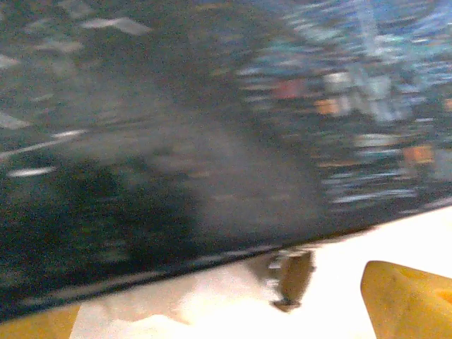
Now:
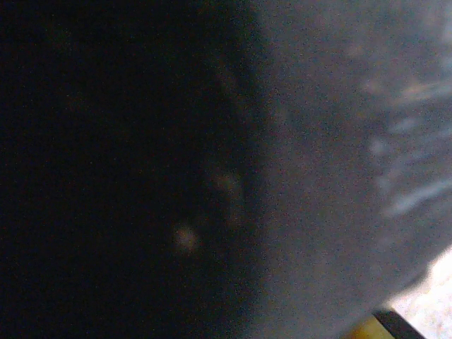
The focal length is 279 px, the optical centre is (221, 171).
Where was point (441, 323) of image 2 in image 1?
out of view
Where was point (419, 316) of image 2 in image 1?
out of view
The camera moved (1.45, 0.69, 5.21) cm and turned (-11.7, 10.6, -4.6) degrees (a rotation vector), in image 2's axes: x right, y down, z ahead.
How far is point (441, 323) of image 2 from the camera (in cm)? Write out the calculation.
Same point in image 1: out of view, so can't triangulate
Depth by eye: about 24.8 cm
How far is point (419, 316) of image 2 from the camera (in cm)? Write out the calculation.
Same point in image 1: out of view, so can't triangulate
Depth by eye: about 22.4 cm
